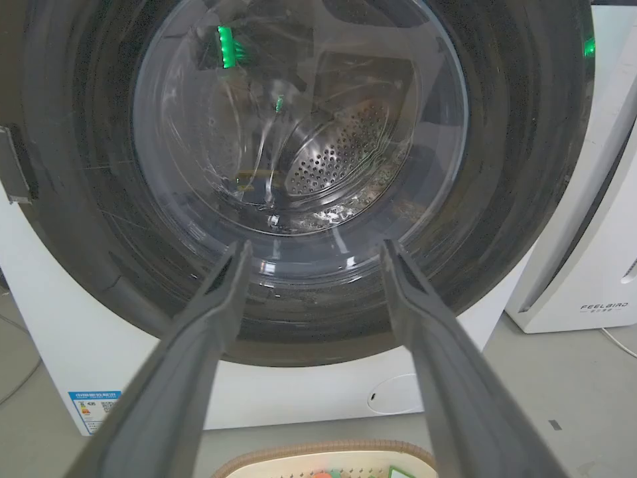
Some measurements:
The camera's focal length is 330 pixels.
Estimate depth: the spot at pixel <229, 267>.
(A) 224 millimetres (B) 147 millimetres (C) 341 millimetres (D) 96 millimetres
D

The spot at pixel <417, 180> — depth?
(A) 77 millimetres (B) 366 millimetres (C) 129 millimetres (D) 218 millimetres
B

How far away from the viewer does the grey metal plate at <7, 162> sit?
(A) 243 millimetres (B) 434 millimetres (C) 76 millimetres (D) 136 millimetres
A

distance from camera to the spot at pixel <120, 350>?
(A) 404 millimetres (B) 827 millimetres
A

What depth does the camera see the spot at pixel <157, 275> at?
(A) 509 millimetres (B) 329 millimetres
B

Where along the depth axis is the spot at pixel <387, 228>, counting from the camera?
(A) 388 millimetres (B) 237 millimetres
A

